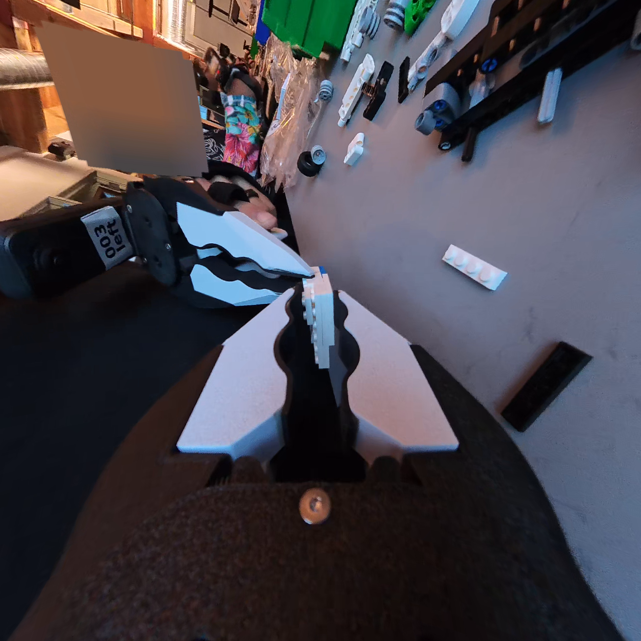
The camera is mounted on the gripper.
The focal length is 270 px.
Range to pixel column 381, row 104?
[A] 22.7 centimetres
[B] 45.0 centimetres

[A] 22.7 centimetres

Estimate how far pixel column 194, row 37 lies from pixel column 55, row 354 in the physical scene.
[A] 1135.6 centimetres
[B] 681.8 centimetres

[B] 681.8 centimetres

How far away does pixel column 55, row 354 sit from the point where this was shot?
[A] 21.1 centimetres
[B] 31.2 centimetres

[A] 21.1 centimetres

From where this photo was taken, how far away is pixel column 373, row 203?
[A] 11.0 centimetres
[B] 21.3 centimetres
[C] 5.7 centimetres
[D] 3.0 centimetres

[B] 21.3 centimetres

